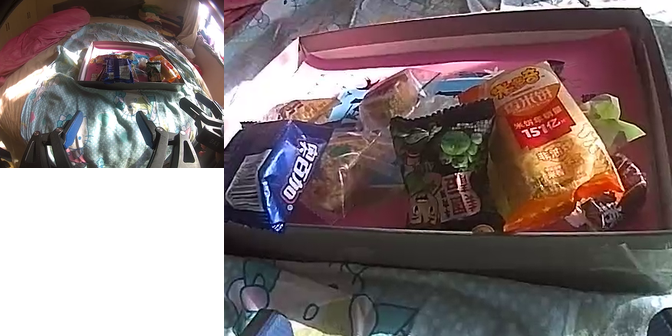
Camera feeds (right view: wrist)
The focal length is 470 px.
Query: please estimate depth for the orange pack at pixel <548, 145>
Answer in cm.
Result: 18.9cm.
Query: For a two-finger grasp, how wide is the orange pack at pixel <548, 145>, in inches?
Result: 1.9in.
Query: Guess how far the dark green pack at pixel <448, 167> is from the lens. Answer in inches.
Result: 8.2in.
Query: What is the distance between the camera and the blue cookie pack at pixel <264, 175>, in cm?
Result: 20.5cm.
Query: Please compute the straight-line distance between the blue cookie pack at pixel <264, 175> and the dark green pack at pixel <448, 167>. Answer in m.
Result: 0.087m.
